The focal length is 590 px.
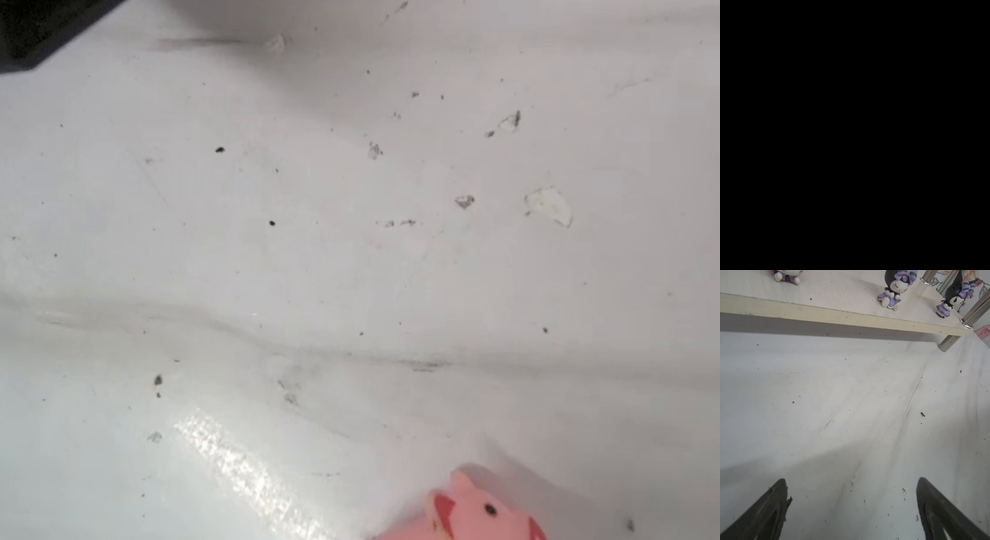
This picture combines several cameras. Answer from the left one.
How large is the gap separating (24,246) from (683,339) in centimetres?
19.7

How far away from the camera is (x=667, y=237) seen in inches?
5.81

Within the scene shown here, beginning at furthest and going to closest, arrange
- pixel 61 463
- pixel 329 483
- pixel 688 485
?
pixel 61 463, pixel 329 483, pixel 688 485

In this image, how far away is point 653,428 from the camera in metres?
0.141

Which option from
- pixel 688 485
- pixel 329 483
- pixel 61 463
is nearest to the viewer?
pixel 688 485

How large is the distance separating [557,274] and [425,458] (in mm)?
58

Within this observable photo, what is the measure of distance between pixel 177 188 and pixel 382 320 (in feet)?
0.246

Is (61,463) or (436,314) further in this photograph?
(61,463)

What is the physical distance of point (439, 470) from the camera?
15.4 cm

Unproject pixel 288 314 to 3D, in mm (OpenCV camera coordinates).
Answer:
(-20, 12, 171)

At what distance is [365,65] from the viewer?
0.581 feet

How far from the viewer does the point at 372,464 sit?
0.158 m

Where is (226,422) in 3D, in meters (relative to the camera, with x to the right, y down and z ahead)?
(-0.038, 0.041, 0.171)

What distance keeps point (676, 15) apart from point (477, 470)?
125 mm

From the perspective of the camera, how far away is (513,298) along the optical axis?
15.5cm

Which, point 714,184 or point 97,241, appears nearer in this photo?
point 714,184

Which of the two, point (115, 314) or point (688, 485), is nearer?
point (688, 485)

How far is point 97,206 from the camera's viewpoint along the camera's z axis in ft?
0.635

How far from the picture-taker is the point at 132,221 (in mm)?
189

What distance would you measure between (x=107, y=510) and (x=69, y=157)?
0.104 meters

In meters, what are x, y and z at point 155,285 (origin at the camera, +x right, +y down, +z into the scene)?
(-0.061, 0.005, 0.184)

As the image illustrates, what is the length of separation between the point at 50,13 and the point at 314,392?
10.2 cm

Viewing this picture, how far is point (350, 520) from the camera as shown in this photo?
0.158m
